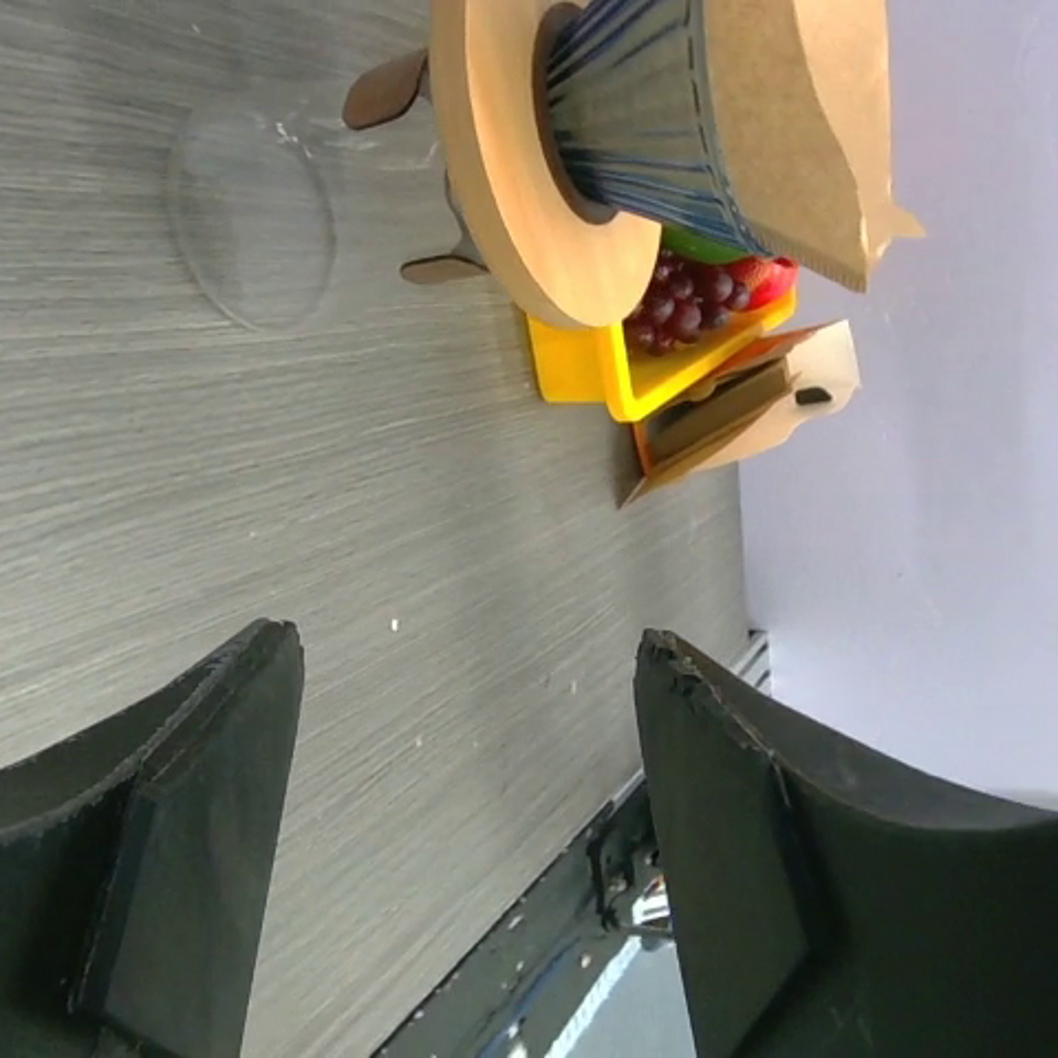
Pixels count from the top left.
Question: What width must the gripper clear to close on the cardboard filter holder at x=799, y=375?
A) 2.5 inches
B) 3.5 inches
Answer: A)

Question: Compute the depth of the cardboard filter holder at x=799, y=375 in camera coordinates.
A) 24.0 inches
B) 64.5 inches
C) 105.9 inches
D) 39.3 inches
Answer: A)

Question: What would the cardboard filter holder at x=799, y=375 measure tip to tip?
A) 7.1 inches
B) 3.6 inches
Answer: A)

